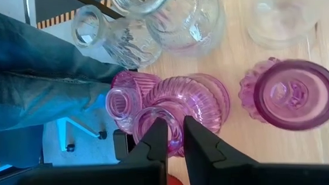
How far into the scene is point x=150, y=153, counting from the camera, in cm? 6.6 cm.
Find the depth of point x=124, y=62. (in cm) 21.2 cm.
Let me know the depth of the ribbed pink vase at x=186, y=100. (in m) 0.123 m.
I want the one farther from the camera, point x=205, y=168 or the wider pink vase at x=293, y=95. The wider pink vase at x=293, y=95.
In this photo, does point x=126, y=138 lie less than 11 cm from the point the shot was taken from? No.
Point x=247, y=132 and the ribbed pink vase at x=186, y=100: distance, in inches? 5.0 in.
